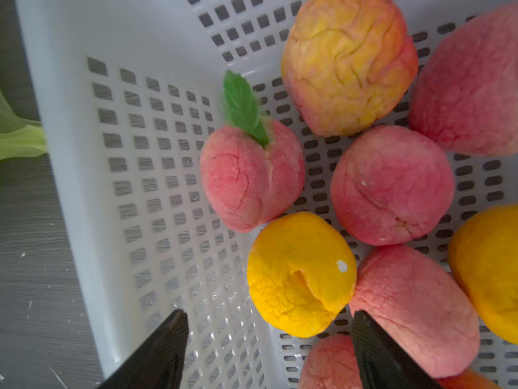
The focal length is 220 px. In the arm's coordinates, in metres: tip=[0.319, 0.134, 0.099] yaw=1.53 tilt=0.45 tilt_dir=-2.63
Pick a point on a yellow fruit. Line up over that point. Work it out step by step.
Yellow fruit: pixel (301, 273)
Going straight down, the gripper lands at: (288, 291)
Error right in the image: about 0.006 m
Error up in the image: about 0.009 m
Image right, in the arm's axes = (cos(yaw), sin(yaw)) = (cos(1.53), sin(1.53)) = (0.041, 0.999)
Image up, in the arm's axes = (-sin(yaw), cos(yaw)) = (-0.999, 0.041)
Move = error right * image right + error up * image up = 0.006 * (0.041, 0.999) + 0.009 * (-0.999, 0.041) = (-0.009, 0.006) m
New position = tip + move = (0.319, 0.134) + (-0.009, 0.006) = (0.310, 0.140) m
Length of the move = sqrt((-0.009)^2 + 0.006^2) = 0.011 m
Lined up before the move (within 0.02 m)? 0.011 < 0.02, so yes
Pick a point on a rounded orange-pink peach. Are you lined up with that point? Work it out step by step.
Rounded orange-pink peach: pixel (407, 292)
Going straight down, the gripper lands at: (288, 291)
Error right in the image: about 0.062 m
Error up in the image: about 0.001 m
Image right, in the arm's axes = (cos(yaw), sin(yaw)) = (cos(1.53), sin(1.53)) = (0.041, 0.999)
Image up, in the arm's axes = (-sin(yaw), cos(yaw)) = (-0.999, 0.041)
Move = error right * image right + error up * image up = 0.062 * (0.041, 0.999) + 0.001 * (-0.999, 0.041) = (0.002, 0.062) m
New position = tip + move = (0.319, 0.134) + (0.002, 0.062) = (0.321, 0.196) m
Length of the move = sqrt(0.002^2 + 0.062^2) = 0.062 m
Lined up (within 0.02 m)? 0.062 >= 0.02, so no
